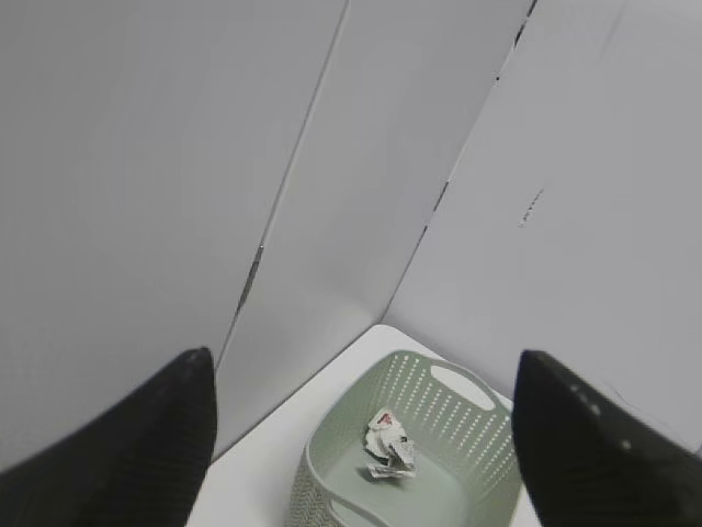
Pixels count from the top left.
Which side of the fingers is the paper at 386,445 on, and how far over (meters)? Roughly is fine. 0.03m to the right
How should I move, left or right, to get my gripper in line with the basket at 328,460? Left
What vertical correction in the tool frame aligns the tool tip with the paper at 386,445 (meters)? Roughly is fine. 0.28m down
After a 0.51m push forward along its pointing axis, is the end effector still shy of the basket at 328,460? Reply YES or NO. NO
What advance is still needed to bring the fingertips level with the paper at 386,445 (meters)? Roughly is fine. 0.31m
